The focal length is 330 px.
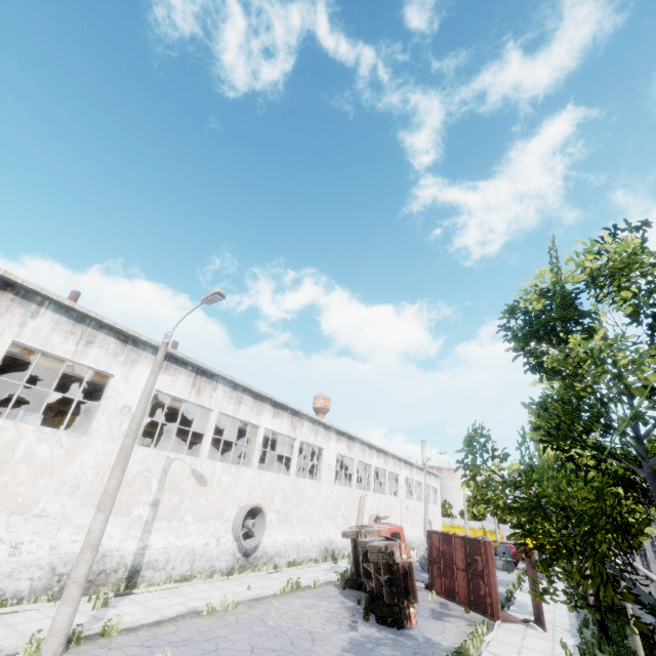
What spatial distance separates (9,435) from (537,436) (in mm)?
23092

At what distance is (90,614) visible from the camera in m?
10.7

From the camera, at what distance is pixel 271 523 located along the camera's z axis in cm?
2105

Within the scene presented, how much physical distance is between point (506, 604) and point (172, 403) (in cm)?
2183

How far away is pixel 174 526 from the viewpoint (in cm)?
1570

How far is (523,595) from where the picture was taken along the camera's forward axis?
70.3 ft

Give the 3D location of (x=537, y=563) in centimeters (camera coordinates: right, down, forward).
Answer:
(331, 371, 517)

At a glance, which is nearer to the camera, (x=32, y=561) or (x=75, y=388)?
(x=32, y=561)

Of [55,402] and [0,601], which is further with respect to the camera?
[55,402]

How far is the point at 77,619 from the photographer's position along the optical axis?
10.3 metres

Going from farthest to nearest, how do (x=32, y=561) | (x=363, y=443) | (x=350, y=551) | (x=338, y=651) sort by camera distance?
(x=363, y=443) → (x=350, y=551) → (x=32, y=561) → (x=338, y=651)

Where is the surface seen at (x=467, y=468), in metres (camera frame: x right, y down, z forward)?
(2.31, 2.32, 5.41)

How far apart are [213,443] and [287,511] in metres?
17.0

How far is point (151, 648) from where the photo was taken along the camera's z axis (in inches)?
355

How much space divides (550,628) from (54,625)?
19.2m

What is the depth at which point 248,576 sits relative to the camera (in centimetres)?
1802

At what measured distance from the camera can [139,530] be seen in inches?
565

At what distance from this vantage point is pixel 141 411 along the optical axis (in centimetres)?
1080

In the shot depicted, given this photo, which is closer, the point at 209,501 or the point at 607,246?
the point at 607,246

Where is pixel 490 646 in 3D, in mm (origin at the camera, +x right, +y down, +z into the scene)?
(5932, 11621, 11977)

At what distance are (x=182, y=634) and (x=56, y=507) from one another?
257 inches

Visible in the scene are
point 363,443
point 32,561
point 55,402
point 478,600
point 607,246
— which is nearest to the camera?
point 607,246

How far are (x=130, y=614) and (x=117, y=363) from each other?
9.30 m
